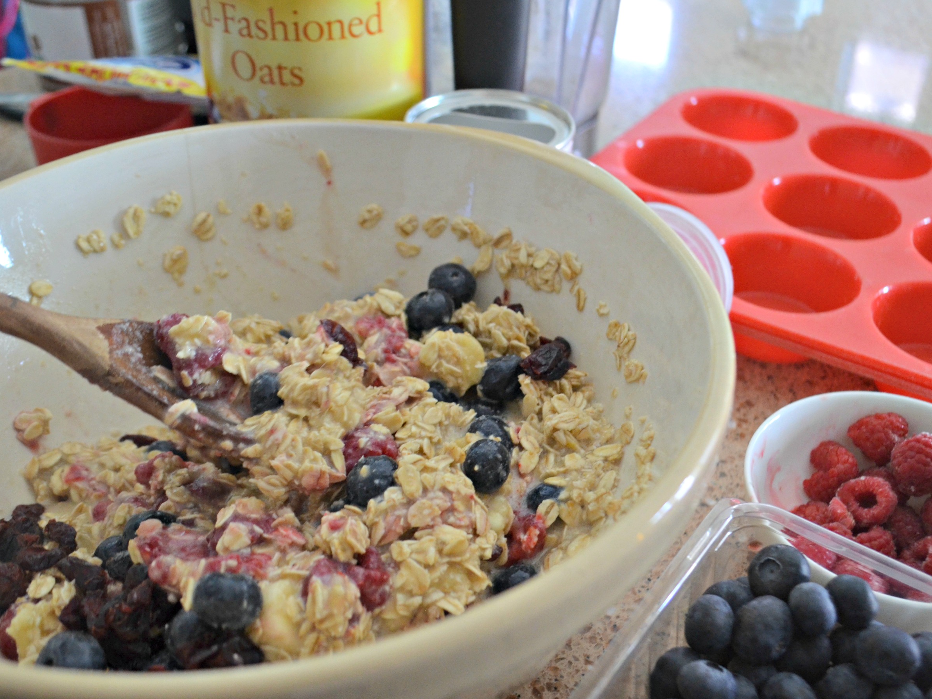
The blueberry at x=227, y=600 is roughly 17 mm across.
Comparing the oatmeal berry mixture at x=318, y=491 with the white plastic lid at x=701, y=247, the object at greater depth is the white plastic lid.
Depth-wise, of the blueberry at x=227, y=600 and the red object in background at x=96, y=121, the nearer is the blueberry.
